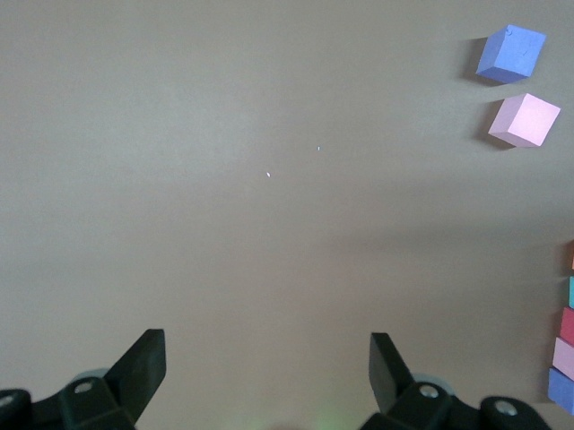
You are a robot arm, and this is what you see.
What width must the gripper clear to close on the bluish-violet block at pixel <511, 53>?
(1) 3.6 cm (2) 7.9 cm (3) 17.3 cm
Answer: (2) 7.9 cm
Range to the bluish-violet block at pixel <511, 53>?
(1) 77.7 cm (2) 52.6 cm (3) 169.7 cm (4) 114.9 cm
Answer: (2) 52.6 cm
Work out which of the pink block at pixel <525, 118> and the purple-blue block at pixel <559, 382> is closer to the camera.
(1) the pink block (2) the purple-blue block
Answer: (1) the pink block
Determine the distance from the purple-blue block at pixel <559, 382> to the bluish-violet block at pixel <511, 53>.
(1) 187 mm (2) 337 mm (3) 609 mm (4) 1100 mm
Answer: (3) 609 mm
